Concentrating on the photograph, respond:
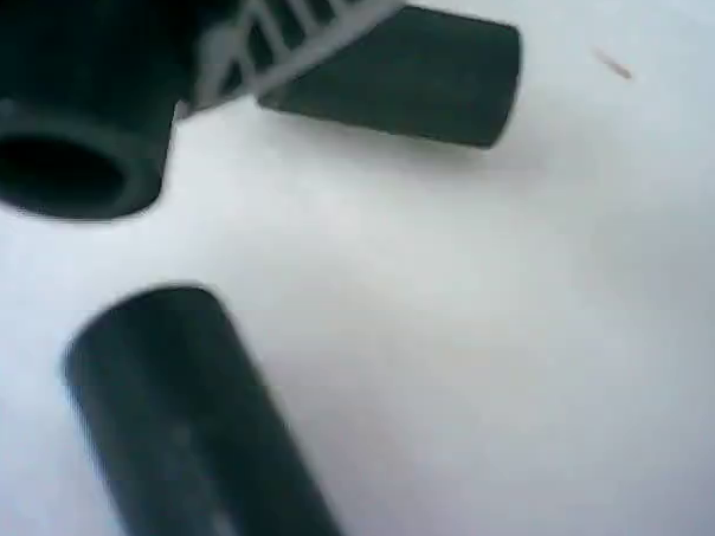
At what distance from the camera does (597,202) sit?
0.236 ft

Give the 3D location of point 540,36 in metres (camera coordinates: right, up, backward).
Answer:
(0.029, 0.037, -0.087)

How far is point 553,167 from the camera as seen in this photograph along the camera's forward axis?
73 millimetres

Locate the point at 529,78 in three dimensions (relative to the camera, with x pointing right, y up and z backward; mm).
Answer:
(26, 28, -81)

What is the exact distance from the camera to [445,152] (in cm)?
7.0

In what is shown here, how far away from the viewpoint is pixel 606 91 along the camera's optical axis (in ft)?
0.275

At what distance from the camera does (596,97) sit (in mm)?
83

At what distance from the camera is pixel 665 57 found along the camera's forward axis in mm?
93

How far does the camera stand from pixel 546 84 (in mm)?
81

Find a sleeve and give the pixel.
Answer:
[63, 167]

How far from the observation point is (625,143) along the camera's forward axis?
0.259ft
